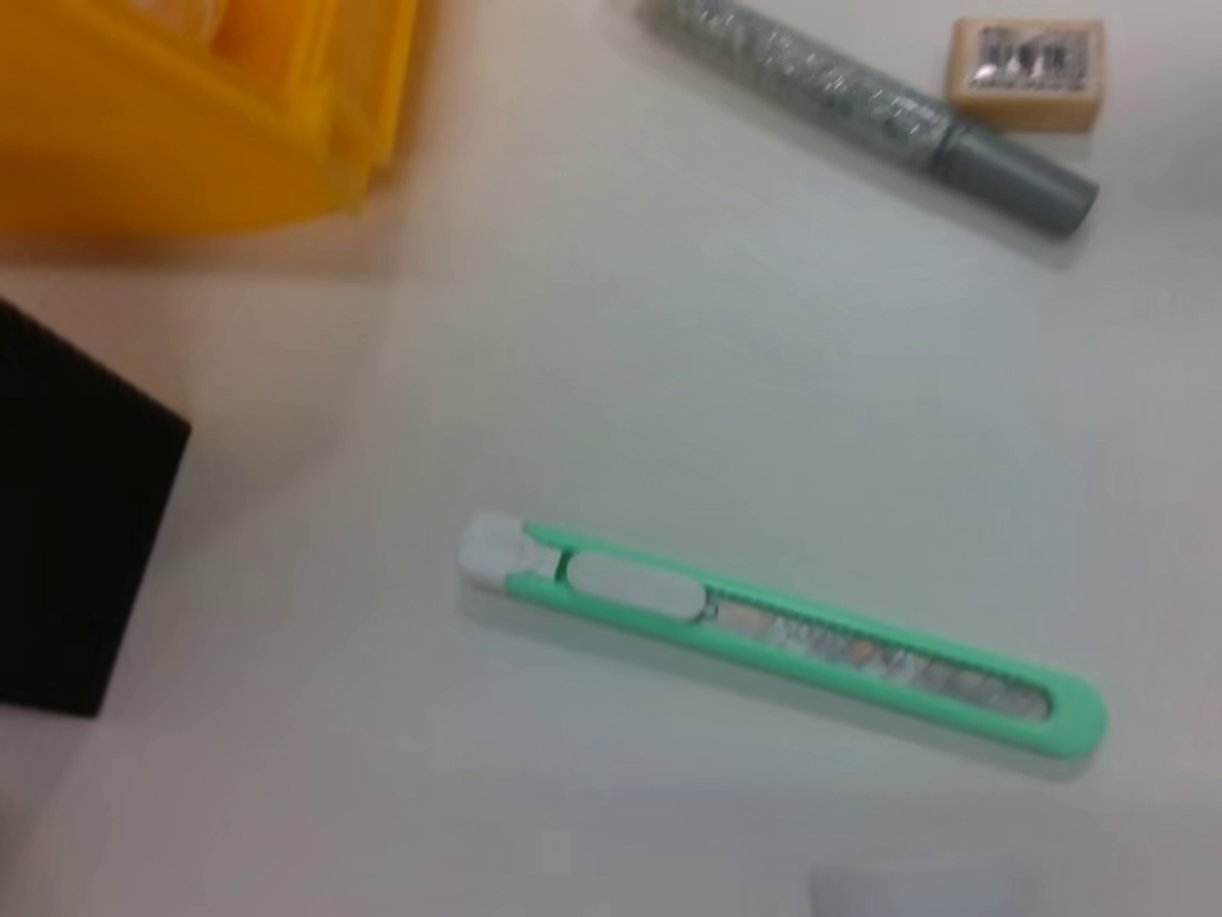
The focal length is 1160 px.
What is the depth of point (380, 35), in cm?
25.5
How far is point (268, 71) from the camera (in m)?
0.24
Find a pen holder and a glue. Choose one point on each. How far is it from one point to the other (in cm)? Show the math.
Pen holder: pixel (69, 518), depth ≈ 23.7 cm
Glue: pixel (879, 106), depth ≈ 25.7 cm
Gap across the image ≈ 19.1 cm
Depth gap = 25.7 − 23.7 = 2.0 cm
Total distance = √(gap across the image² + depth gap²) = √(19.1² + 2.0²) = 19.2 cm
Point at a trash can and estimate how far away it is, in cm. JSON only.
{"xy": [191, 96], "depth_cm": 21.5}
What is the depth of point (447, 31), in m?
0.30
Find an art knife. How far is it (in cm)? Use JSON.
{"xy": [783, 640], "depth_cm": 22.8}
